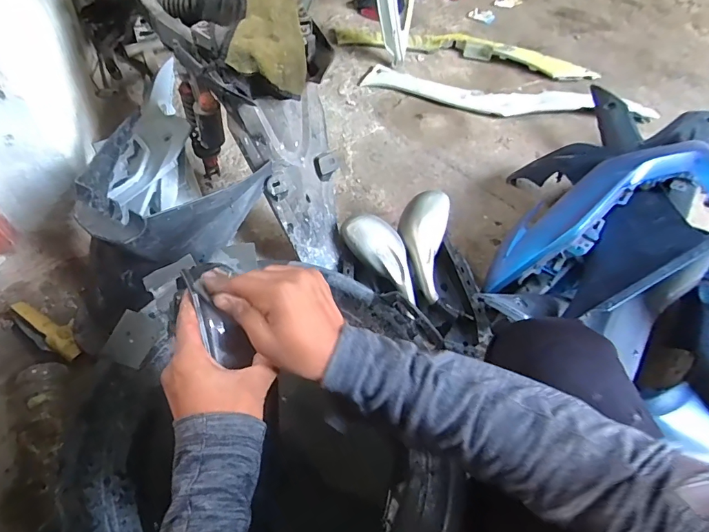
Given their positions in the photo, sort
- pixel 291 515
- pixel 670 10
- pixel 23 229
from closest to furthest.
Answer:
pixel 291 515 → pixel 23 229 → pixel 670 10

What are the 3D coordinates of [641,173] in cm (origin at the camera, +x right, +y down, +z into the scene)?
(53.5, -17.5, 85.7)

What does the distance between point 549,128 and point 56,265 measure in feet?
4.29

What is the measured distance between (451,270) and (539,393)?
21.65 inches

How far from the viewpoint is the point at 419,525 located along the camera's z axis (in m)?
0.50

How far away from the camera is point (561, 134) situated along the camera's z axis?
120.8 centimetres

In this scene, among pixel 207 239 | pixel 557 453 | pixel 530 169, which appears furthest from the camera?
pixel 530 169

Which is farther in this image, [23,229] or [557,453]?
[23,229]

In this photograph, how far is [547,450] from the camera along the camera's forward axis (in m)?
0.31

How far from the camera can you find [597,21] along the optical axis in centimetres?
153.7

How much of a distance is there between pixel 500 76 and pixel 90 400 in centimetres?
138.5

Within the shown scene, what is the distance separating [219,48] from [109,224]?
319 mm

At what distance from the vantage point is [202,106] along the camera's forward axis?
76.7 cm

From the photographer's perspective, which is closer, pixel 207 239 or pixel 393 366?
pixel 393 366

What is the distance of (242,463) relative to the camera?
0.973ft

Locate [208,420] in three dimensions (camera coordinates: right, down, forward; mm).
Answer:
(-107, 113, 296)

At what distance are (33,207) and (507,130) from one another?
118.7cm

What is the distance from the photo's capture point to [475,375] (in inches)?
13.72

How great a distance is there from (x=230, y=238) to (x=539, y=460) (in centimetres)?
57.8

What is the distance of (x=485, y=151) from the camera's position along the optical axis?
1185mm

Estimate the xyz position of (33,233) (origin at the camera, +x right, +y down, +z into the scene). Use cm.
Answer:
(-68.3, -6.8, 82.1)

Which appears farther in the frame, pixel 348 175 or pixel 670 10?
pixel 670 10

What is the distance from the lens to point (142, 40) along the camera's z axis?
3.787ft
